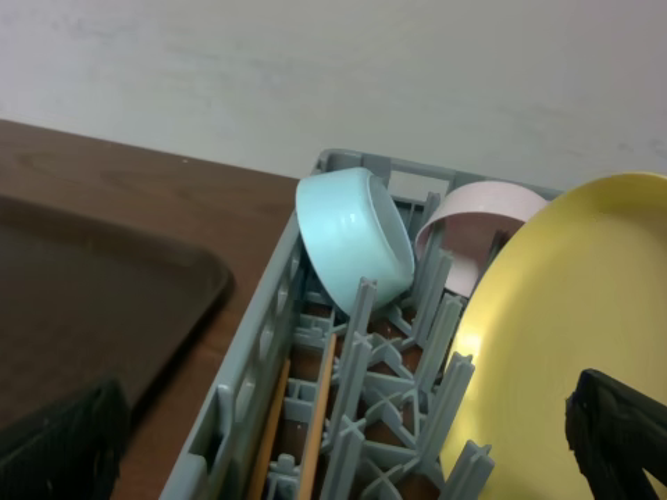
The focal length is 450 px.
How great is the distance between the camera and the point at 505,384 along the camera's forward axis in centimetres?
26.1

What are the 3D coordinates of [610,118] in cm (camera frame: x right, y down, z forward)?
(32.6, -15.5, 52.0)

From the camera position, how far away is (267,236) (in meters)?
0.473

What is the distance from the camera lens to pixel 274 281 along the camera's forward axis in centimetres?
25.0

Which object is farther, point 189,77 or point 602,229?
point 189,77

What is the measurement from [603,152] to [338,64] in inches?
13.31

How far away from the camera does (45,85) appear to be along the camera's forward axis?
597 mm

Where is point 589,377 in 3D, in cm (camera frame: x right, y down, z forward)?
(5.1, 2.5, 8.9)

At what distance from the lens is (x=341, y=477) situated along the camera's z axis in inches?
7.39

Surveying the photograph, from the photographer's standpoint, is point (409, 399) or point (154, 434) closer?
point (154, 434)

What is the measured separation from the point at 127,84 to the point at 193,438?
1.794 feet

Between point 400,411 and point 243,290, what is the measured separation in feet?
0.566

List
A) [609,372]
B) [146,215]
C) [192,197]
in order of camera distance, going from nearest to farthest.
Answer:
[609,372] → [146,215] → [192,197]

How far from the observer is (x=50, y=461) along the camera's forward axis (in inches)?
2.69

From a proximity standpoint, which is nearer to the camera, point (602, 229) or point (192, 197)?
point (602, 229)

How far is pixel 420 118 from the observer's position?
54.3 centimetres

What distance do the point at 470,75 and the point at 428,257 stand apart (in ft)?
0.881

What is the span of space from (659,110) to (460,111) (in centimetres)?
22.6

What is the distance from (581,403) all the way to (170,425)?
0.247 metres

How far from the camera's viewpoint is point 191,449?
0.156 m

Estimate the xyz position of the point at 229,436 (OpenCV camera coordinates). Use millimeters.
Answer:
(-43, 77, 186)

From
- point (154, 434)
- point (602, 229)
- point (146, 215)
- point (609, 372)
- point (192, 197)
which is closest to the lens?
point (609, 372)

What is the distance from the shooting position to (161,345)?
0.325 meters
